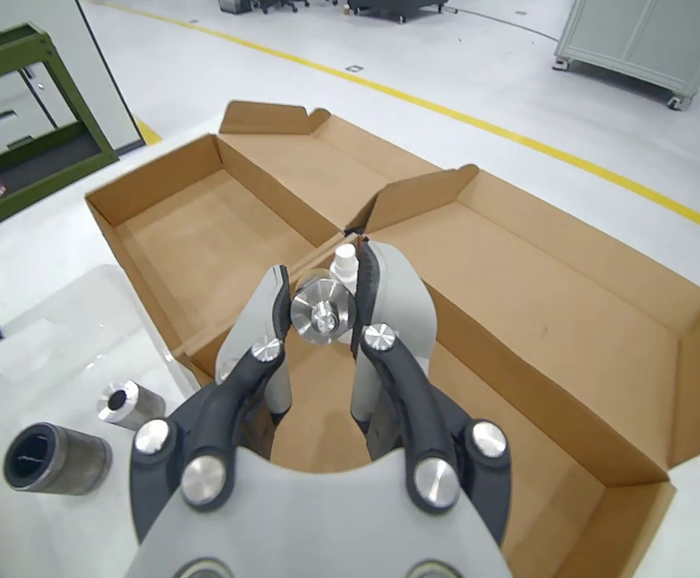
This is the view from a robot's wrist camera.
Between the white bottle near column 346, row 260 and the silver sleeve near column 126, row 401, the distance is 0.232 metres.
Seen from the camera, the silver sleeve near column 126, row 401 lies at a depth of 0.265 metres.
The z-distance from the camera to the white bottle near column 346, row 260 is 0.235 metres.
